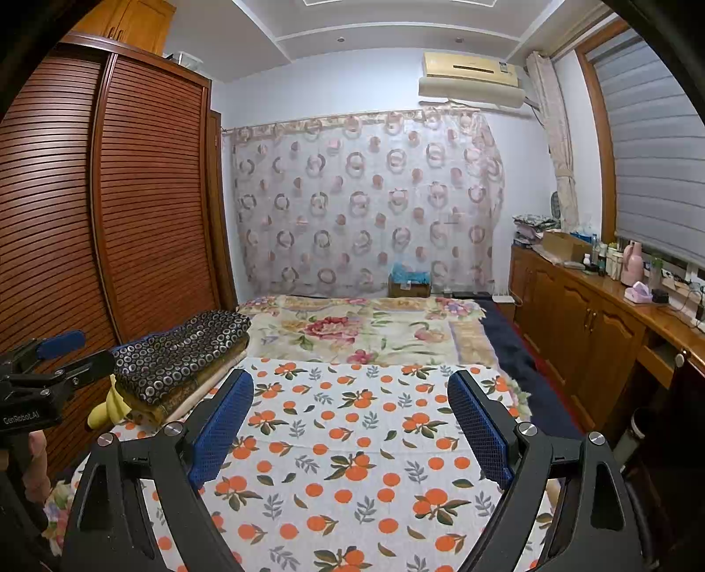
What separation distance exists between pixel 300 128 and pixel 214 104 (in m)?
0.945

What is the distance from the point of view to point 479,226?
6.202 feet

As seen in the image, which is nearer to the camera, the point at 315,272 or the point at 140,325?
the point at 140,325

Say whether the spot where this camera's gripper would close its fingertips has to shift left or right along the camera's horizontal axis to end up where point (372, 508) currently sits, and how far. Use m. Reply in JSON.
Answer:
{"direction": "right", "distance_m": 0.033}

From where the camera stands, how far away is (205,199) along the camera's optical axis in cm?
132.8

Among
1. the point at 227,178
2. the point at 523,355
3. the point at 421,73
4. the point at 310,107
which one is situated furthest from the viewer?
the point at 227,178

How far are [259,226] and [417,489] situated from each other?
7.694 feet

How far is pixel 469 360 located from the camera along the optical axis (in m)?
1.028

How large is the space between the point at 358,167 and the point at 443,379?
1.857 metres

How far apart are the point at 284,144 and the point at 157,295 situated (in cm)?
162.4

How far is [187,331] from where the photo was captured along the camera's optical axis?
68.0cm

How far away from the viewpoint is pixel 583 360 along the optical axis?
100.6 centimetres

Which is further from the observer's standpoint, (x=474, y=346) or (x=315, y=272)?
(x=315, y=272)

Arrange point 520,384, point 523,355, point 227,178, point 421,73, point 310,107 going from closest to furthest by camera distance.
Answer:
point 520,384 → point 523,355 → point 421,73 → point 310,107 → point 227,178

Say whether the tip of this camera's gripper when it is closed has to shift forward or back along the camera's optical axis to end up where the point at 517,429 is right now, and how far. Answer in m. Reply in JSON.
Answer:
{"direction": "back", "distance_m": 0.053}

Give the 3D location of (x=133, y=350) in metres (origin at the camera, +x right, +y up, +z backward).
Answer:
(-0.525, -0.115, -0.531)

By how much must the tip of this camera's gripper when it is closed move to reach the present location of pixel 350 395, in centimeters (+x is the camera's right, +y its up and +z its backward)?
(0.5, -14.7, -41.1)

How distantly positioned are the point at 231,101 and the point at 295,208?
51.97 inches

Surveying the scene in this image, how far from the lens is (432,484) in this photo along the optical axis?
33.1 cm

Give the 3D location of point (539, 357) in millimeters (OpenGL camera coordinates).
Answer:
(1275, -355, -1503)

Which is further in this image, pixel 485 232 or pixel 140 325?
pixel 485 232

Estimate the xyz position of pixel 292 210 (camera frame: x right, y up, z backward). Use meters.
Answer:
(-0.453, 0.769, -2.185)

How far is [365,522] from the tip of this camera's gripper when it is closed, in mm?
297

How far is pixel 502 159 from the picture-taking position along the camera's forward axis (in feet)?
5.485

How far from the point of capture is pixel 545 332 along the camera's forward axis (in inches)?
56.63

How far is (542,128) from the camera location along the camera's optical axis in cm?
146.1

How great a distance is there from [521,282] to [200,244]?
218.6cm
